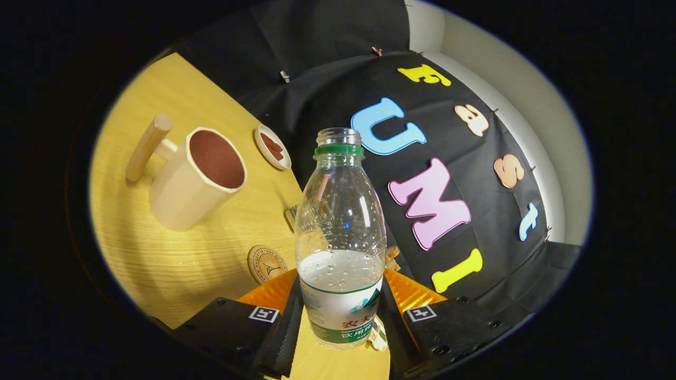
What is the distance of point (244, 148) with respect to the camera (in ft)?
1.443

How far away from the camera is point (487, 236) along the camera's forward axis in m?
0.590

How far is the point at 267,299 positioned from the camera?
8.0cm

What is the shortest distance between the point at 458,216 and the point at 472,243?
0.571ft

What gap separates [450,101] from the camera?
0.723 meters

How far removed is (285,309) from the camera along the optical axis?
73 millimetres

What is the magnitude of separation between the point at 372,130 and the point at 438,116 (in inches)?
15.24

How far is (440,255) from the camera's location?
0.609m

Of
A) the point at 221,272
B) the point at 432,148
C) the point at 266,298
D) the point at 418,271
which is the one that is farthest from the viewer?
the point at 432,148

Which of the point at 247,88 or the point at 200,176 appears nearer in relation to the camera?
the point at 200,176

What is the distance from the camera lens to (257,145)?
514mm

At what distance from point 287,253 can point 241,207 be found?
0.137 m

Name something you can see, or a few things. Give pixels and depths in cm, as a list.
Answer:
- bottle (341, 211): 9.1 cm
- coaster (265, 264): 23.5 cm
- square black-and-white marker (263, 314): 6.0 cm

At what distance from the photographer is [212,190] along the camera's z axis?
0.342 ft

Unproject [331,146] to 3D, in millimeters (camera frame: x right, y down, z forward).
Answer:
(-6, -32, 94)

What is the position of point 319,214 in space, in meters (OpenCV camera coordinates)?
(-0.012, 0.011, 0.092)

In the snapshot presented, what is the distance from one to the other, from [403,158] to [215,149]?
69.5 cm

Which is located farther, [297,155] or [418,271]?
[297,155]
